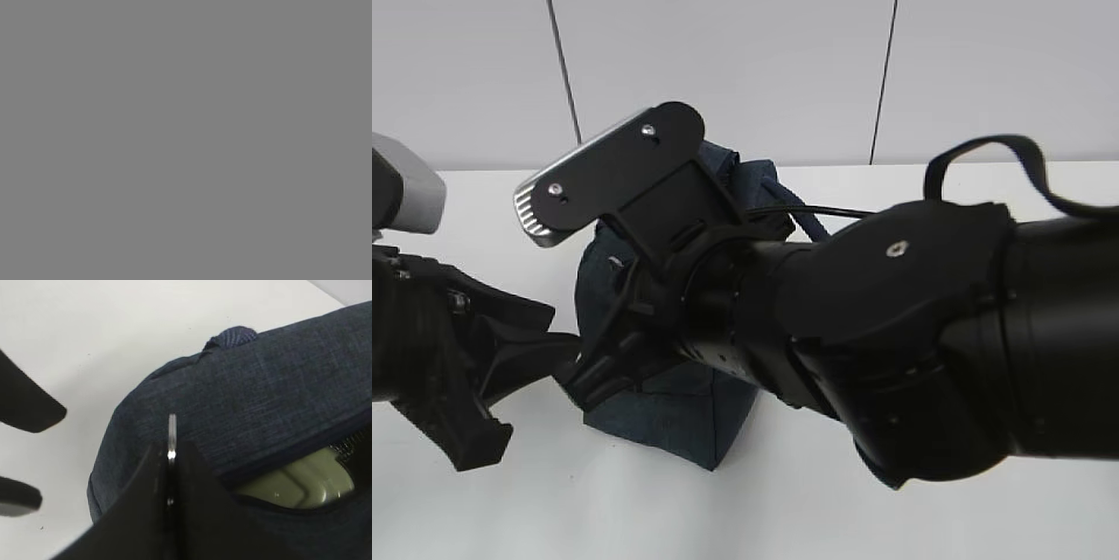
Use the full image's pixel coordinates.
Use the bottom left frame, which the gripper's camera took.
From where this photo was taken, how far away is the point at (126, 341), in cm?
~40.4 cm.
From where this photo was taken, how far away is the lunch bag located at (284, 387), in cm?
~15.4 cm.
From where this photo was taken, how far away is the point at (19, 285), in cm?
~41.8 cm.
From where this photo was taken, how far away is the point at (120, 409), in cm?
~15.9 cm.
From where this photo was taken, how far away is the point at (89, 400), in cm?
~35.2 cm.
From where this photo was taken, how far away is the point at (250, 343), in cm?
~15.2 cm.
